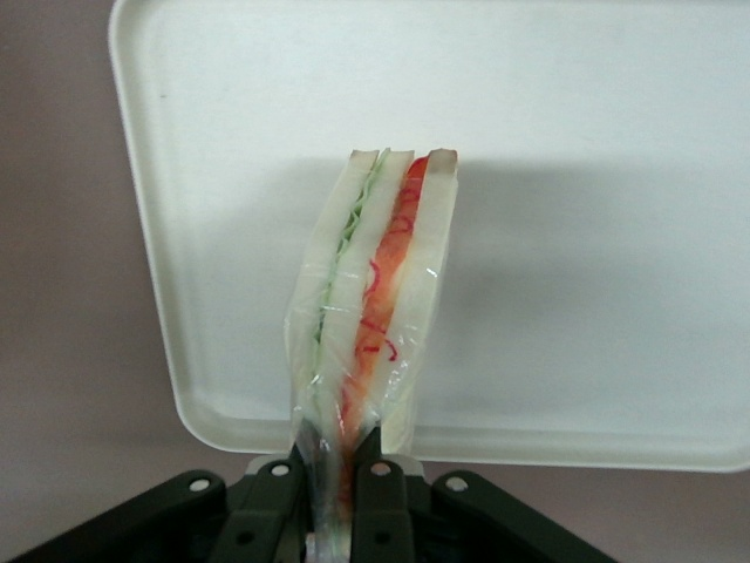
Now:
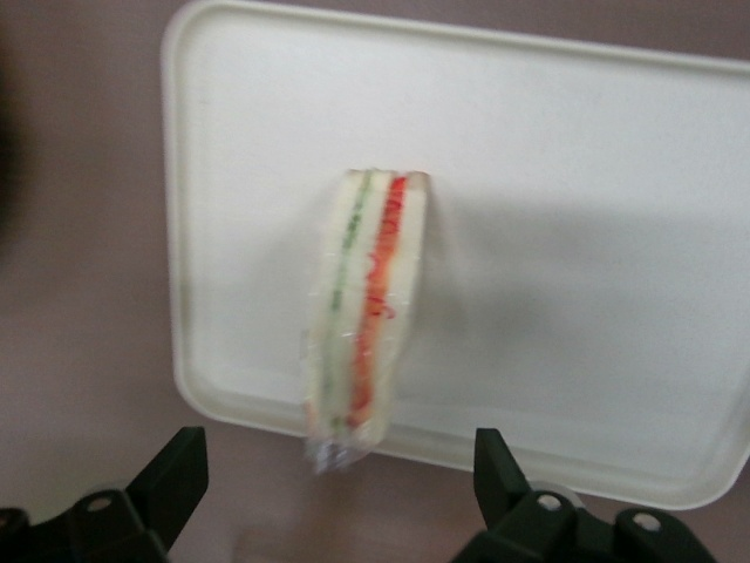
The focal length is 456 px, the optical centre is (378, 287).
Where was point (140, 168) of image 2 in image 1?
[98, 183]
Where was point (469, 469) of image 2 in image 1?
[511, 462]
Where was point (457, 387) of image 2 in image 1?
[490, 378]
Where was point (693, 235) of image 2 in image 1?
[732, 178]
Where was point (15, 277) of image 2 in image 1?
out of view
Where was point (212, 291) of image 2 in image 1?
[204, 312]
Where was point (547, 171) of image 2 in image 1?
[568, 128]
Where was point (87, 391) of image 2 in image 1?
[76, 442]
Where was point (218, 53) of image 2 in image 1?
[173, 34]
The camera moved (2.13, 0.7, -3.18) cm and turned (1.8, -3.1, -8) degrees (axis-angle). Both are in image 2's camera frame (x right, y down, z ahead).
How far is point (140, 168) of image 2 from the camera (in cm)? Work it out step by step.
In image 1: (98, 183)
Lens distortion: small
Corrected for the turn = (98, 183) rotated by (-1.8, 3.1, 8) degrees = (148, 166)
Shift in x = 148 - 140 = 8 px, too small to triangulate
Estimated depth: about 28.6 cm
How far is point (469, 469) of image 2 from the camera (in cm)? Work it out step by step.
In image 1: (511, 462)
Lens distortion: small
Corrected for the turn = (511, 462) rotated by (-1.8, 3.1, 8) degrees = (512, 501)
Shift in x = 512 - 469 = 43 px
Pixels from centre = 512 - 378 = 134 px
Depth = (focal length * move right - pixels from centre * move ahead) / shift = (456 * 2.13 - 134 * (-3.18)) / 43 = (971.28 - (-426.12)) / 43 = 1397.4 / 43 = 32.5 cm
